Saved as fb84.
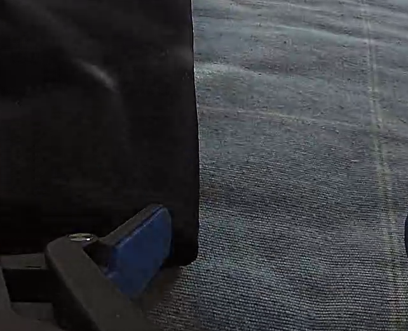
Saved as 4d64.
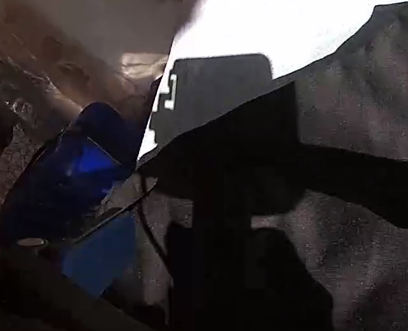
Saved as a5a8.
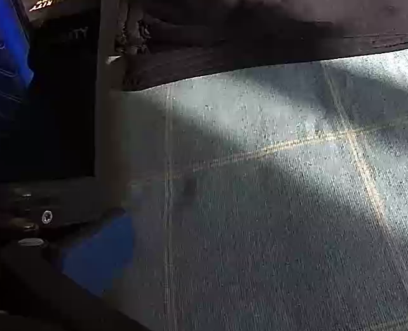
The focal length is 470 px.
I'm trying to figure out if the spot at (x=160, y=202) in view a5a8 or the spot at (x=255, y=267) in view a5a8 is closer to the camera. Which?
the spot at (x=255, y=267) in view a5a8

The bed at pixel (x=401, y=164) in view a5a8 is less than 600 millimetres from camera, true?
yep

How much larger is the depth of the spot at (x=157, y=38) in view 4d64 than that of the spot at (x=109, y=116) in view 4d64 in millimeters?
179 millimetres

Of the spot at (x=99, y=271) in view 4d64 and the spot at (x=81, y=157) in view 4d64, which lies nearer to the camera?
the spot at (x=99, y=271) in view 4d64

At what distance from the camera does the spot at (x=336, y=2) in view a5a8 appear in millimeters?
407 millimetres

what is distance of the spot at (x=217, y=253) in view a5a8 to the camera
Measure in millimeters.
282 millimetres

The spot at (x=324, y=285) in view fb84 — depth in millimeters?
197 millimetres

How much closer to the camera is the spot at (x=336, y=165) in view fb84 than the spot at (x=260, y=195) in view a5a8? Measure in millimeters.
53 millimetres

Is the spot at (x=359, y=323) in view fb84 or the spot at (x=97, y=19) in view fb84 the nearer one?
the spot at (x=359, y=323) in view fb84

